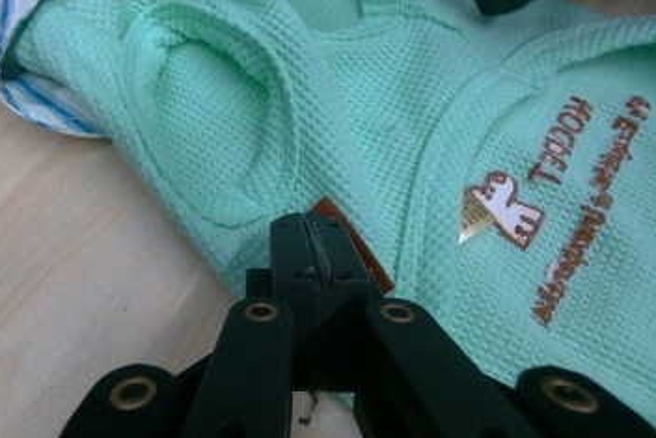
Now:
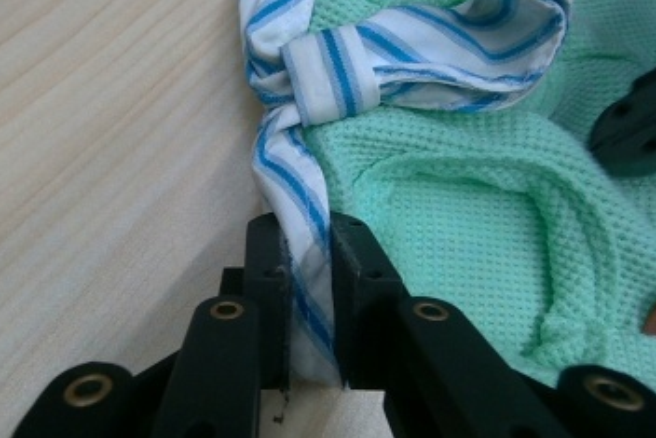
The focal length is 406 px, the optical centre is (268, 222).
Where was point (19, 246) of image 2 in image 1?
out of view
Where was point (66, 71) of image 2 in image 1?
out of view
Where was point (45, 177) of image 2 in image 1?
out of view
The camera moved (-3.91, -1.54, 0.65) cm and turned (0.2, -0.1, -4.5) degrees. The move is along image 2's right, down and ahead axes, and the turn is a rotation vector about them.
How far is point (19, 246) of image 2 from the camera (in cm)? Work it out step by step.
In image 1: out of view, so can't triangulate
Depth ≈ 11.2 cm
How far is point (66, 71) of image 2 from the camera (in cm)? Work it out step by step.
In image 1: out of view, so can't triangulate
Depth ≈ 13.3 cm
